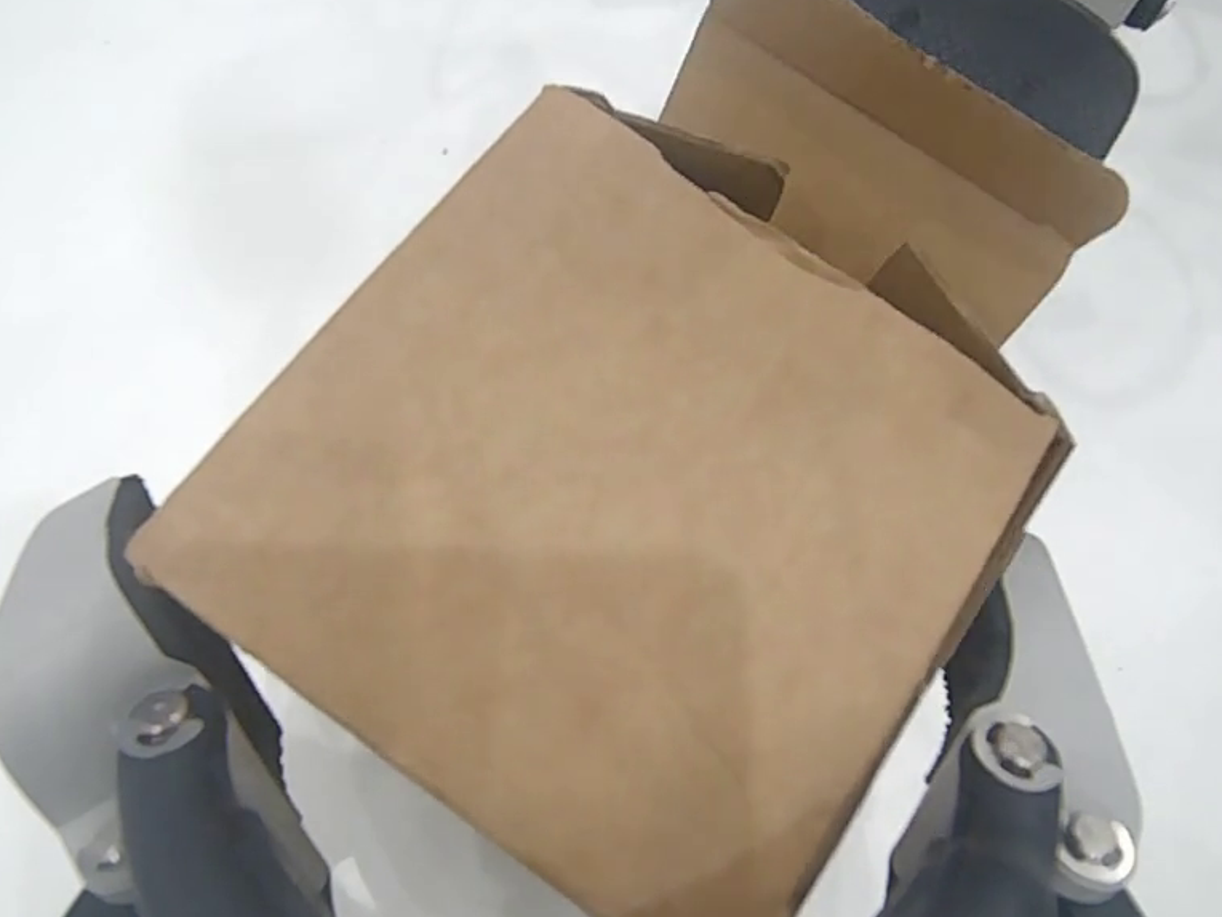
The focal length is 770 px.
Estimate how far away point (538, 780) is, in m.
0.082
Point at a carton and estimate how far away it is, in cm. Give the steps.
Position in the image: (608, 538)
Edge pixels: (423, 219), (964, 628)
Size in pixels = √((964 − 423)² + (628 − 219)²) = 678 px
Real size ≈ 8.6 cm
Distance = focal length × real size / size in pixels = 770 × 8.6 / 678 = 9.8 cm
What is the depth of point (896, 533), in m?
0.095
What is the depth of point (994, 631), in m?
0.103
